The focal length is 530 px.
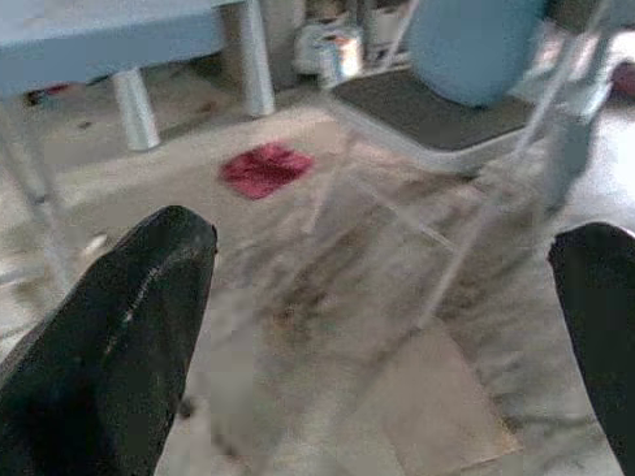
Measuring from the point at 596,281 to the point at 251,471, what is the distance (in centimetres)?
93.7

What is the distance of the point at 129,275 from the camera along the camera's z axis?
7.3cm

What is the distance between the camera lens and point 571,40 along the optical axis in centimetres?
91.1

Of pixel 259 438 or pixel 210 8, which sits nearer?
pixel 210 8

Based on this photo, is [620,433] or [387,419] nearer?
[620,433]

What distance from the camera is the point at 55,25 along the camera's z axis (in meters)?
0.480

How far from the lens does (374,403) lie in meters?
1.009

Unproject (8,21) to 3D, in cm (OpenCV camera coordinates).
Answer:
(-28.6, -20.1, 49.7)

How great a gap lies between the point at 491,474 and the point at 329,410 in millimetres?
299

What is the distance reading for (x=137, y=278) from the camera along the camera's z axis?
0.073 m

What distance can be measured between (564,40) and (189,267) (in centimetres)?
114.8

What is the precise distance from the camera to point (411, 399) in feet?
3.321

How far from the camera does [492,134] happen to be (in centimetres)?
95.5

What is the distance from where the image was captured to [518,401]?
1.007 meters

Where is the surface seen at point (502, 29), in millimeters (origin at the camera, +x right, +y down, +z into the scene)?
(338, -381, 947)

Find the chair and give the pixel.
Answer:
(440,122)

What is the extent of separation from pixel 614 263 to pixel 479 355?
1.074m

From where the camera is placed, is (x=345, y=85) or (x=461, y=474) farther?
(x=345, y=85)
